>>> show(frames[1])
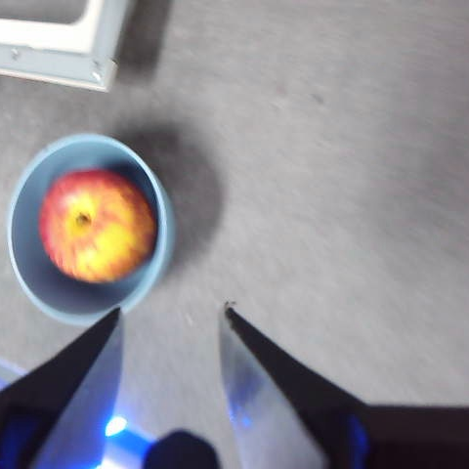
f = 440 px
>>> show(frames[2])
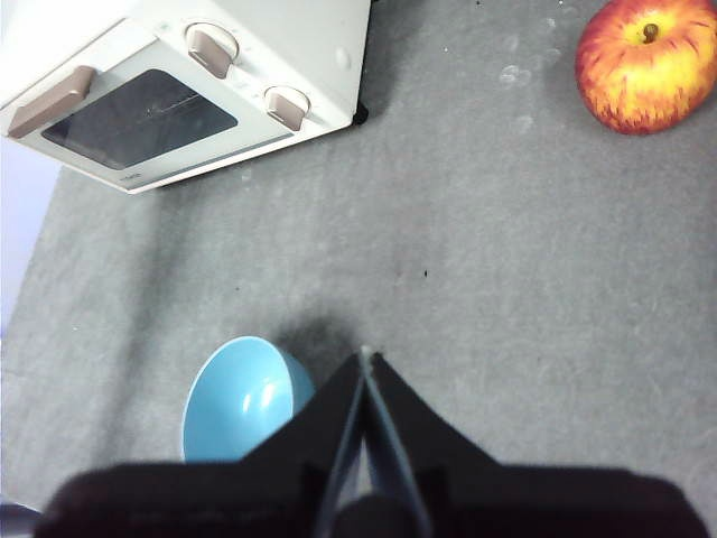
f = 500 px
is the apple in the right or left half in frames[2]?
right
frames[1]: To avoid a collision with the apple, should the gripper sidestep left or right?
right
